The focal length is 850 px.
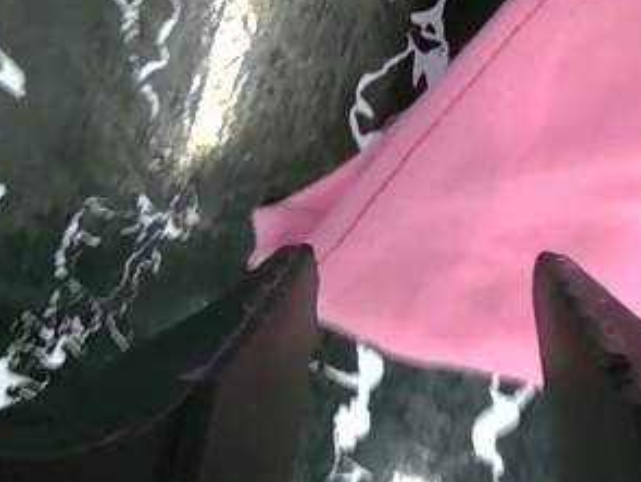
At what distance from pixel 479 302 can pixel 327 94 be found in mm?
53

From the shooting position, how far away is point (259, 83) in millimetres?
176

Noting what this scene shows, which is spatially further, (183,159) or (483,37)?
(183,159)

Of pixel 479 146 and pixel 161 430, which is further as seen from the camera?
pixel 479 146

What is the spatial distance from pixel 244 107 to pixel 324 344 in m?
0.058

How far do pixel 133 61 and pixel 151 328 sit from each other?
6.3cm

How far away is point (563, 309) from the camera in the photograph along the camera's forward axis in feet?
0.401

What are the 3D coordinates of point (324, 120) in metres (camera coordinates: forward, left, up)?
(0.177, -0.001, 0.025)

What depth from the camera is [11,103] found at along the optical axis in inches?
7.37

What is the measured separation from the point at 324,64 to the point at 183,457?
0.348 ft

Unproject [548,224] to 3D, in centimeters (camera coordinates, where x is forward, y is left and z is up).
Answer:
(16.7, -4.6, 0.3)

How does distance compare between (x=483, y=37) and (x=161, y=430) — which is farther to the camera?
(x=483, y=37)

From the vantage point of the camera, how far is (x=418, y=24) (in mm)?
165

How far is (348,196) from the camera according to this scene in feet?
0.565

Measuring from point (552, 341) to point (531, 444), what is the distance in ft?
0.251

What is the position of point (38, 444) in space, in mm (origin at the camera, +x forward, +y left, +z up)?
(71, 22, -16)

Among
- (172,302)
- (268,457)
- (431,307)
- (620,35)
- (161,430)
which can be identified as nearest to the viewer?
(161,430)

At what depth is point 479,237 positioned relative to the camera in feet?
0.553

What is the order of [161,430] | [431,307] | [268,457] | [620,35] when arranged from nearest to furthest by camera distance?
1. [161,430]
2. [268,457]
3. [620,35]
4. [431,307]

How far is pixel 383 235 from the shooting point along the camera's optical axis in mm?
171

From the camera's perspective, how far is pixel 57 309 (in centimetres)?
20.7

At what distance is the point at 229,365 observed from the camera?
0.320 feet

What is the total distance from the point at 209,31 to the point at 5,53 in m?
0.044
